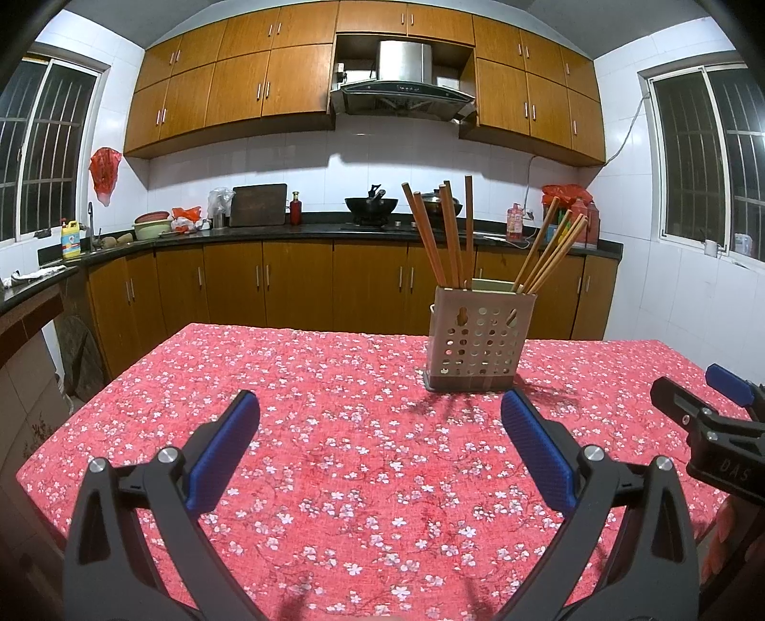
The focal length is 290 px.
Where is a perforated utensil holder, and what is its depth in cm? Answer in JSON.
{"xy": [476, 339], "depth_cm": 35.5}
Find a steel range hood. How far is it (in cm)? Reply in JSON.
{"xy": [405, 89], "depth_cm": 130.0}
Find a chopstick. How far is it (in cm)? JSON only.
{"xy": [415, 199], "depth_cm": 27.2}
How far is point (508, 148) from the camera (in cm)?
182.4
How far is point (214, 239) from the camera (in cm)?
138.1
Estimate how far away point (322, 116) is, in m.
1.454
